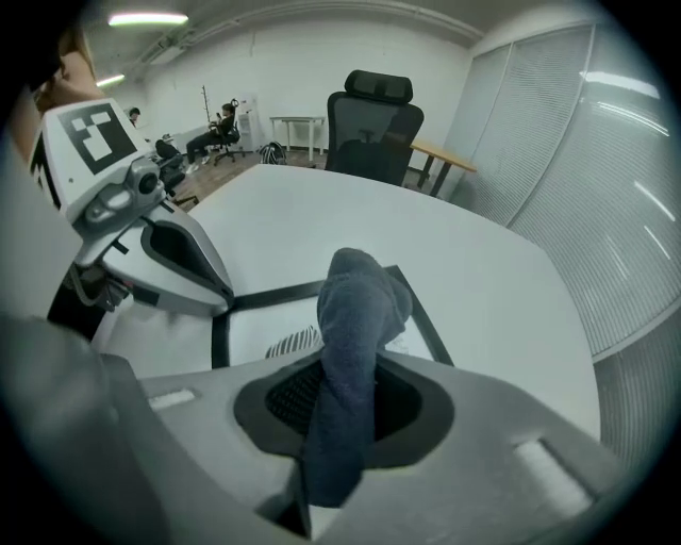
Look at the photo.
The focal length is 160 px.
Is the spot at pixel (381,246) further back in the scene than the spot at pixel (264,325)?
Yes
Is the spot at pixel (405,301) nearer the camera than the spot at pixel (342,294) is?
No
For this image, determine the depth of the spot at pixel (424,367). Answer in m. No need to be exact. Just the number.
0.07
